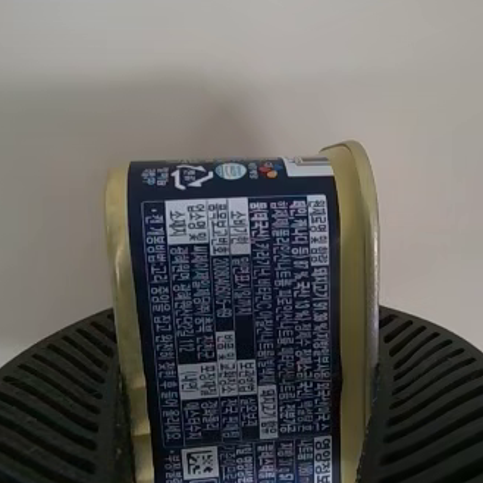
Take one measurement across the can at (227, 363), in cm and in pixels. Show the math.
True size ≈ 4.5 cm
Edges: (122, 373), (376, 350)
Size in the image = √((376 − 122)² + (373 − 350)²) = 255 px
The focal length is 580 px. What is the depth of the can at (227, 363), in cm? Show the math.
Depth = focal length × true size ÷ size in the image = 580 × 4.5 ÷ 255 = 10.2 cm
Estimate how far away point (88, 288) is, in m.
0.17
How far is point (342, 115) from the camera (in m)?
0.19
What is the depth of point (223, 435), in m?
0.10
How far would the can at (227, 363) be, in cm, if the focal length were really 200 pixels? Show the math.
Depth = focal length × true size ÷ size in the image = 200 × 4.5 ÷ 255 = 3.5 cm
